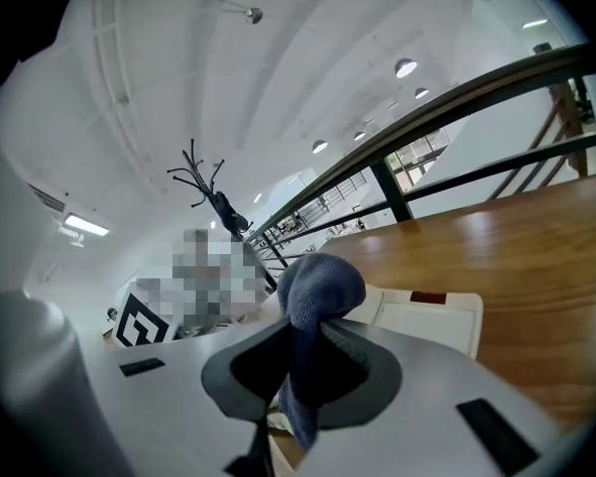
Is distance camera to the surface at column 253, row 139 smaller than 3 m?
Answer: No.
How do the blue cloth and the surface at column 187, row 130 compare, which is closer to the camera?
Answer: blue cloth
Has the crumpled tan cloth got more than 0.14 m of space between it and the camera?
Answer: Crumpled tan cloth not found.
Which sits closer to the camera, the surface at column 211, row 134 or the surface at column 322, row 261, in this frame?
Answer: surface at column 322, row 261
